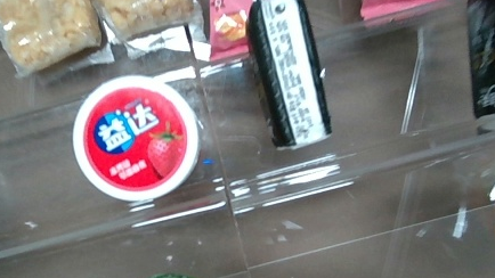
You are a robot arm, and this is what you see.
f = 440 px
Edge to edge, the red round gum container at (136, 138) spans 5 cm.
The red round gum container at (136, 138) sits 19 cm from the camera.
